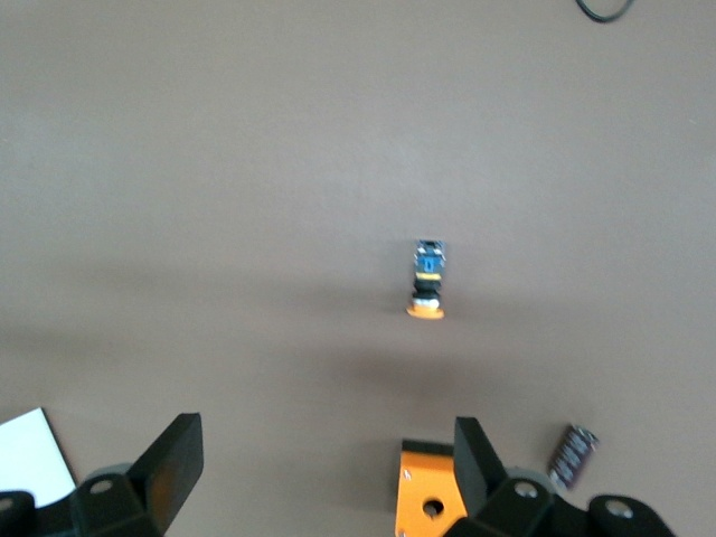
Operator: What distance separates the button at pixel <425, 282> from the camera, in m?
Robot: 0.443
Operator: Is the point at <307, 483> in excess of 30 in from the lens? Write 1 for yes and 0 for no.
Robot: 0
